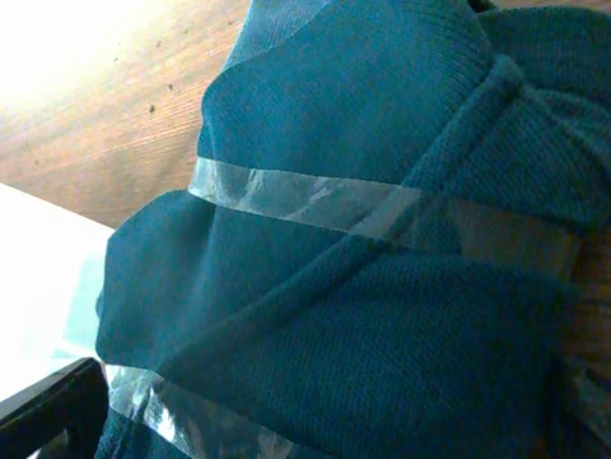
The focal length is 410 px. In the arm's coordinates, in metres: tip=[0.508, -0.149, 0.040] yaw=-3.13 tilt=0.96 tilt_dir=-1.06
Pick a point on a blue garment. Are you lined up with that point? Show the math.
Blue garment: pixel (376, 344)
Going straight down, the gripper lands at: (302, 379)
Error right in the picture ~ 0.023 m
Error up in the picture ~ 0.006 m
Picture right, in the arm's axes = (cos(yaw), sin(yaw)) = (cos(-3.13), sin(-3.13)) = (-1.000, -0.012)
Picture up, in the arm's axes = (-sin(yaw), cos(yaw)) = (0.012, -1.000)
Move = error right * picture right + error up * picture up = 0.023 * (-1.000, -0.012) + 0.006 * (0.012, -1.000) = (-0.023, -0.006) m
Goal = tip + move = (0.508, -0.149) + (-0.023, -0.006) = (0.485, -0.155) m
Length of the move = sqrt((-0.023)**2 + (-0.006)**2) = 0.024 m
Lined up (within 0.02 m)? 0.024 >= 0.02, so no
